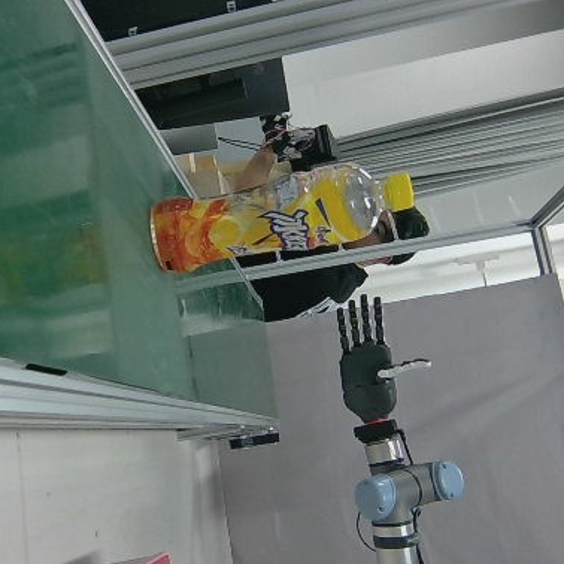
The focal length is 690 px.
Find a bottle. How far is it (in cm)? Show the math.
Location: (321, 206)
Opposite edges: (276, 180), (288, 249)
Apparent span = √((288 - 276)² + (249 - 180)²) = 70 px
Actual span ≈ 6.0 cm
Distance from the camera = focal length × actual span / apparent span = 690 × 6.0 / 70 = 59.1 cm
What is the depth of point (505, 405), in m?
1.721
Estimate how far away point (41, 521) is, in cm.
74.3
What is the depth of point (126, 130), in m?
0.545
